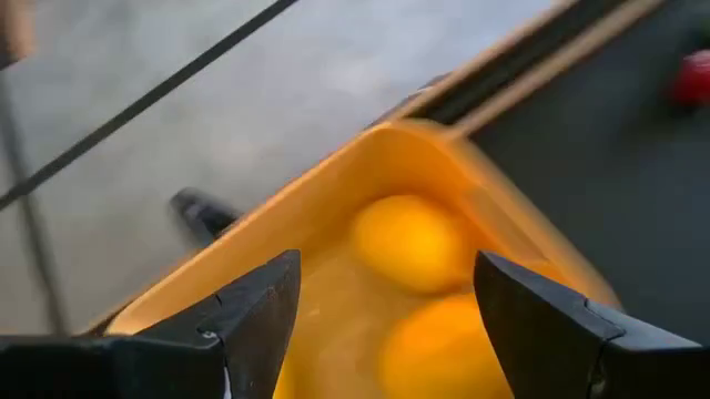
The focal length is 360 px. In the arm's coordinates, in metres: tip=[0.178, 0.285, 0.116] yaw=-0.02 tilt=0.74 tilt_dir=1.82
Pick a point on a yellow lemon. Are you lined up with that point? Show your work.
Yellow lemon: pixel (407, 234)
Where the gripper would land if lowered straight down: (418, 298)
Gap right in the picture ≈ -0.002 m
Gap up in the picture ≈ 0.032 m
Picture right, in the arm's axes = (cos(yaw), sin(yaw)) = (cos(-0.02), sin(-0.02)) = (1.000, -0.020)
Picture up, in the arm's axes = (-sin(yaw), cos(yaw)) = (0.020, 1.000)
Move = gap right × picture right + gap up × picture up = -0.002 × (1.000, -0.020) + 0.032 × (0.020, 1.000) = (-0.001, 0.032) m
New position = tip + move = (0.178, 0.285) + (-0.001, 0.032) = (0.177, 0.317) m
Distance to move = √((-0.001)² + 0.032²) = 0.032 m
Lined up (within 0.02 m)? 0.032 ≥ 0.02, so no
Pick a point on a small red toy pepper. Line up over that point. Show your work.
Small red toy pepper: pixel (691, 88)
Where the gripper would land if lowered straight down: (418, 298)
Gap right in the picture ≈ 0.175 m
Gap up in the picture ≈ 0.125 m
Picture right, in the arm's axes = (cos(yaw), sin(yaw)) = (cos(-0.02), sin(-0.02)) = (1.000, -0.020)
Picture up, in the arm's axes = (-sin(yaw), cos(yaw)) = (0.020, 1.000)
Move = gap right × picture right + gap up × picture up = 0.175 × (1.000, -0.020) + 0.125 × (0.020, 1.000) = (0.177, 0.121) m
New position = tip + move = (0.178, 0.285) + (0.177, 0.121) = (0.355, 0.406) m
Distance to move = √(0.177² + 0.121²) = 0.214 m
Lined up before moving (within 0.02 m)? 0.214 ≥ 0.02, so no
